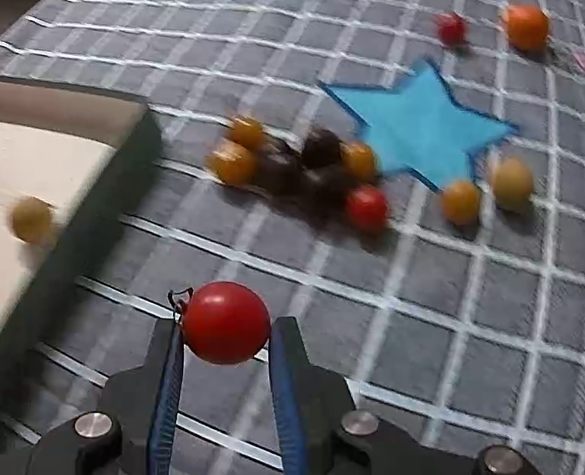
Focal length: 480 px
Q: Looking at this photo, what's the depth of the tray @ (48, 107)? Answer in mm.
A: The tray @ (48, 107) sits about 293 mm away.
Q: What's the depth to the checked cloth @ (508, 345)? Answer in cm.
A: It's roughly 20.6 cm from the lens.
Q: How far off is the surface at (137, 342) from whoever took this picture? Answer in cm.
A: 21.5 cm.
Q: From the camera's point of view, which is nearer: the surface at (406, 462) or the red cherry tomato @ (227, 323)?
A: The surface at (406, 462) is nearer.
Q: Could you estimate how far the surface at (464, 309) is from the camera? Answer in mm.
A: Its depth is about 217 mm.
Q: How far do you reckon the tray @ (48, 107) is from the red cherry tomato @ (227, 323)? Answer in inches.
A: That's roughly 10.2 in.
